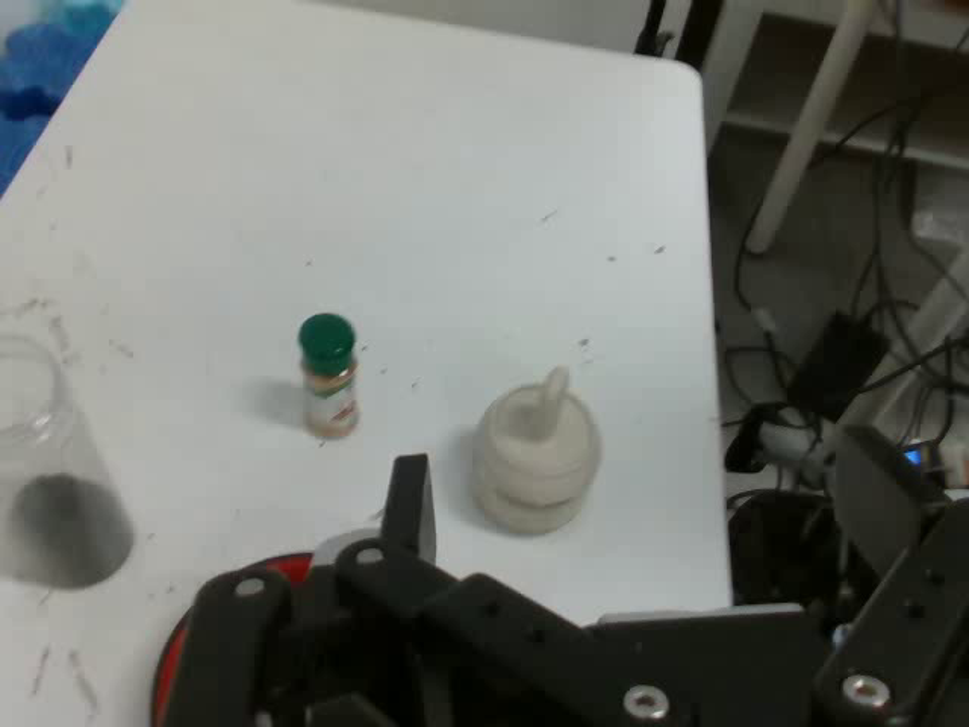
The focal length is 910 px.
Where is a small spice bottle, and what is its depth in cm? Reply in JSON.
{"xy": [327, 340], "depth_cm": 57.5}
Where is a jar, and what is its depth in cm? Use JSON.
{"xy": [65, 526], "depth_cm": 50.3}
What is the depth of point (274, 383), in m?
0.670
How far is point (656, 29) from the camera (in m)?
1.076
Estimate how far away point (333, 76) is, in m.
0.889
